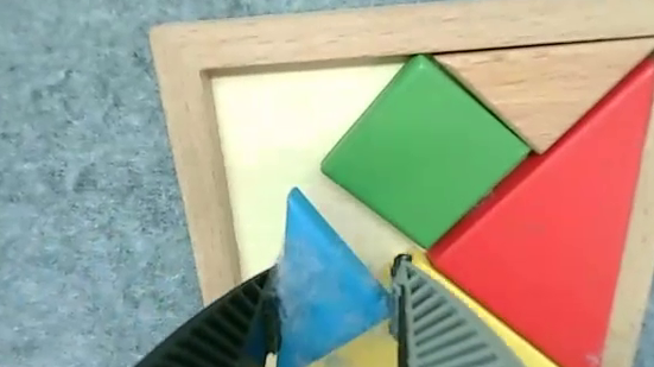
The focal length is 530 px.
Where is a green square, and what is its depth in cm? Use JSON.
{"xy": [424, 150], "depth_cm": 12.5}
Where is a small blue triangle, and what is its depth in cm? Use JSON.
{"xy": [329, 292], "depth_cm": 11.5}
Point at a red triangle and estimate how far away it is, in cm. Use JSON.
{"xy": [554, 240], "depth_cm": 13.4}
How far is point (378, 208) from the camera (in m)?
0.131
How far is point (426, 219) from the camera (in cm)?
13.2
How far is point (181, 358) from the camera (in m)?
0.097
